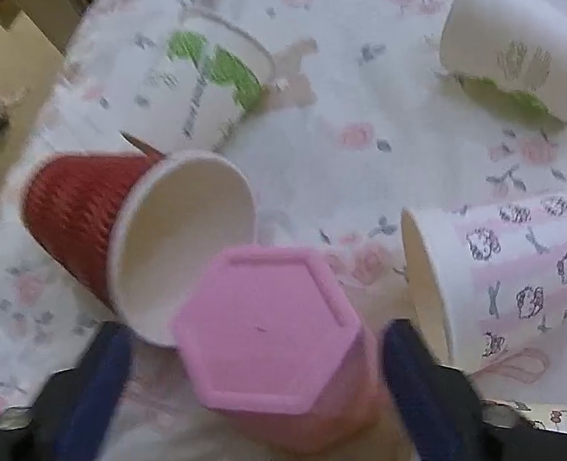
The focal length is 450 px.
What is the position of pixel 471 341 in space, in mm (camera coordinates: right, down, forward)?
(61, 36, 135)

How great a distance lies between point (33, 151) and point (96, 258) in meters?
0.188

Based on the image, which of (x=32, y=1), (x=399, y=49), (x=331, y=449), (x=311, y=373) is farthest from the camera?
(x=32, y=1)

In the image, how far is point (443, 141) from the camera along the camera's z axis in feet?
0.760

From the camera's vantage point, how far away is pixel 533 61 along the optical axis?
191 mm

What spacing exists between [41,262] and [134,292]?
0.132 metres

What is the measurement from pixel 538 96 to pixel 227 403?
207mm

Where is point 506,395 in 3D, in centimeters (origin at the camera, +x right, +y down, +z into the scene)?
(9.4, 6.9, 16.4)

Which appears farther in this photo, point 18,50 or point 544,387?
point 18,50

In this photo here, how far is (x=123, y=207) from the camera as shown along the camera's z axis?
163 millimetres

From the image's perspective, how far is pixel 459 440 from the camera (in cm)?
7.3

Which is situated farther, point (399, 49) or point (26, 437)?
point (399, 49)

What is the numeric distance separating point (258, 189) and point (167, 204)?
0.240 feet

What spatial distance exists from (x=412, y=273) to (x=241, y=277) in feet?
0.315

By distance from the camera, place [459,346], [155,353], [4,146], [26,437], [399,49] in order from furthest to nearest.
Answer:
[4,146] → [399,49] → [155,353] → [459,346] → [26,437]

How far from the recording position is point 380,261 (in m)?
0.212

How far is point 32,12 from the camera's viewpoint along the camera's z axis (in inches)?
29.90

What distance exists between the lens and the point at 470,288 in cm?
13.4

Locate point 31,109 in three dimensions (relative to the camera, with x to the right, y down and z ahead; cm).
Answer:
(-83.0, -39.6, 129.4)

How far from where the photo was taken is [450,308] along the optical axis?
0.133m

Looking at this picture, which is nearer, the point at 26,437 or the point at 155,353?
the point at 26,437

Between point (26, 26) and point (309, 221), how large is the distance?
2054 millimetres

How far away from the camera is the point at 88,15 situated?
1.286 feet
